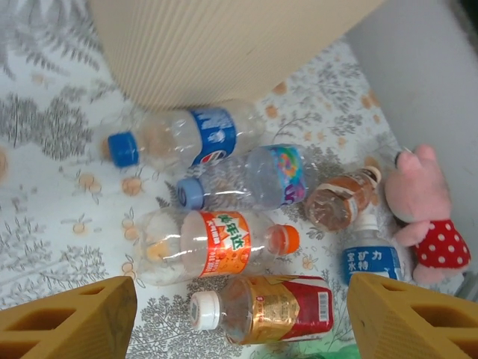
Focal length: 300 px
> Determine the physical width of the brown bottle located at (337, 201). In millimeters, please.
53 mm
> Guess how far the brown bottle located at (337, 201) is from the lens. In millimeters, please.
330 mm
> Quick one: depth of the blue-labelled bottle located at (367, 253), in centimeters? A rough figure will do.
34 cm
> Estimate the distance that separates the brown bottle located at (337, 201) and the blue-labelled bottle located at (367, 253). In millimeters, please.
76 mm
